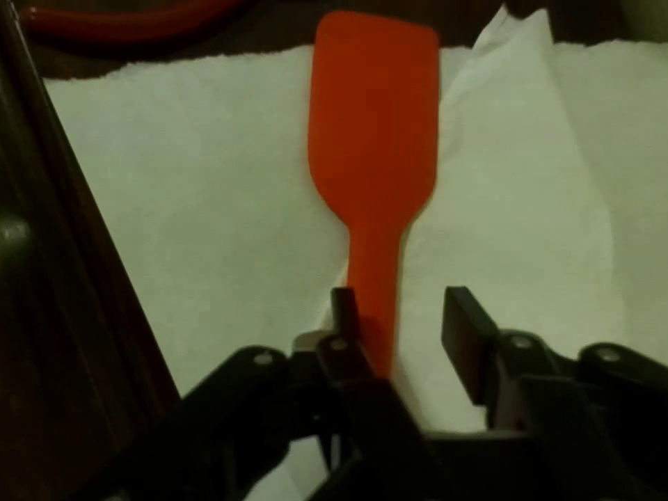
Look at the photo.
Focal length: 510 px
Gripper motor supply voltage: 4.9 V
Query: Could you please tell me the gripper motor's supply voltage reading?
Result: It is 4.9 V.
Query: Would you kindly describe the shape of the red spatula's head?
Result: It is roughly rectangular with rounded corners, tapering towards the handle.
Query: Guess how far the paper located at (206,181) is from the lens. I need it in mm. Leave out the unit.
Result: 187
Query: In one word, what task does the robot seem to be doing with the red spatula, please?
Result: Grasping
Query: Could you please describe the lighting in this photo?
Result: The lighting is dim, leaving the darker areas hard to make out.
